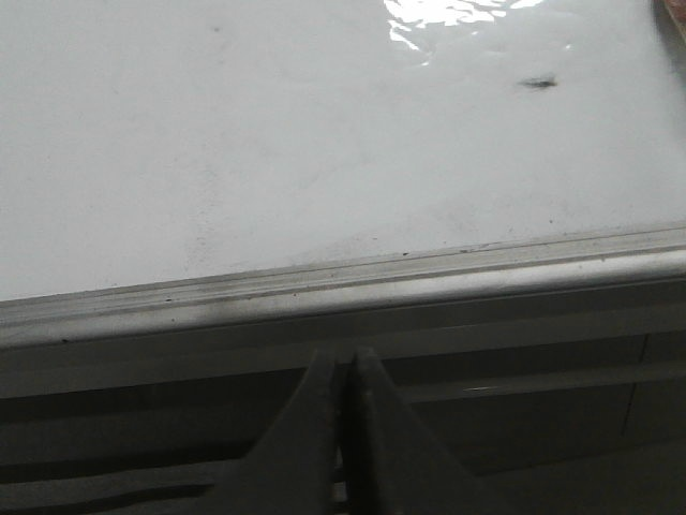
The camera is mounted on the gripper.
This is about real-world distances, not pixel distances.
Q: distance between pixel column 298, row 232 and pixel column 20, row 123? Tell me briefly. Straight line: 13.4 centimetres.
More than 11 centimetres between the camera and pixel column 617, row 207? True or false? true
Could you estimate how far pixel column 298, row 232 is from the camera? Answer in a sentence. It's roughly 21.9 centimetres from the lens.
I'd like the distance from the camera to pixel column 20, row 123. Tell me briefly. Somewhere near 23.6 centimetres.
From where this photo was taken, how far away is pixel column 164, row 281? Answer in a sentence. The depth is 22.3 centimetres.
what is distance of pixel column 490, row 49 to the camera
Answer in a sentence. Its depth is about 21.5 centimetres.
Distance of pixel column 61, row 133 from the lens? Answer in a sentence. The depth is 23.3 centimetres.
